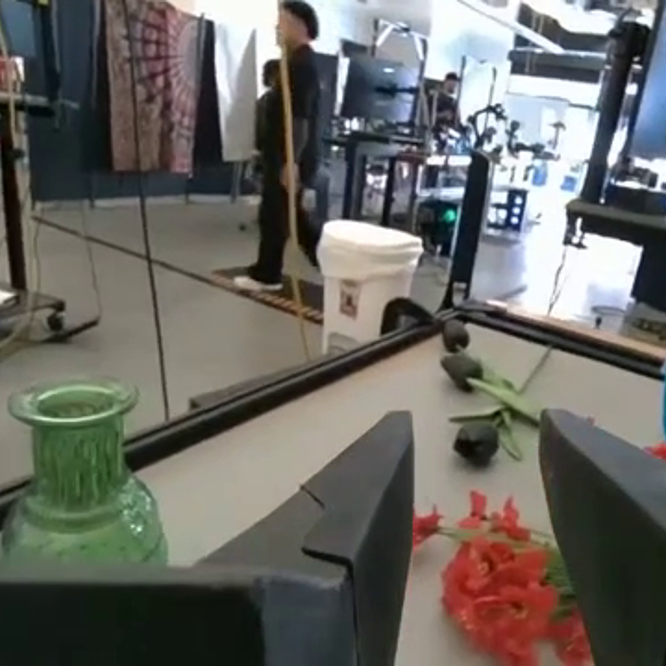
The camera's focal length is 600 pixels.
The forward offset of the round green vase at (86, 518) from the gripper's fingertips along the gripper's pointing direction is 4.6 in.
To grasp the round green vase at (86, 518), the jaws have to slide left.
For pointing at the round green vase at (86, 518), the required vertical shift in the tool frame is down.
